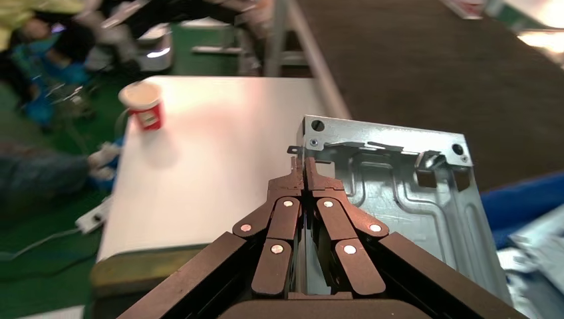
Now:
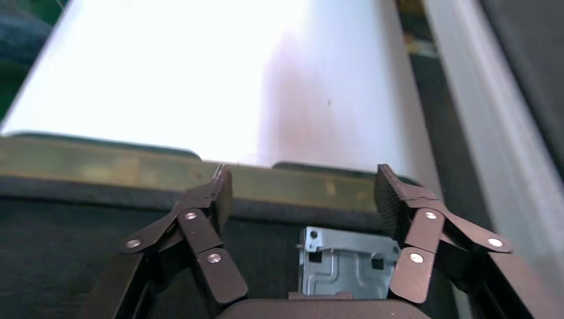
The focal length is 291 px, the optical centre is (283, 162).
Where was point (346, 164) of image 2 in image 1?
hidden
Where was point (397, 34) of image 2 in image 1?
hidden
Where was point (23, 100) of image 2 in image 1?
[108, 233]
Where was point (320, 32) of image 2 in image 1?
[284, 135]
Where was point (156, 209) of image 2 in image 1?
hidden
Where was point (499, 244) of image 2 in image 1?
on the gripper
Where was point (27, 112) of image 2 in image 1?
[112, 241]
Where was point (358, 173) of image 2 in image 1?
hidden
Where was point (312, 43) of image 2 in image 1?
[280, 144]
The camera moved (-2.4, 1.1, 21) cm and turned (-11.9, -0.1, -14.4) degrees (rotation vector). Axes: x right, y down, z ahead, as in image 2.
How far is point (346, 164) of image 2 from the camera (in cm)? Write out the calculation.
Same point in image 1: hidden, so can't triangulate
Depth by eye ≈ 39.3 cm
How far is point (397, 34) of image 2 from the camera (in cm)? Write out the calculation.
Same point in image 1: hidden, so can't triangulate
Depth by eye ≈ 53.9 cm
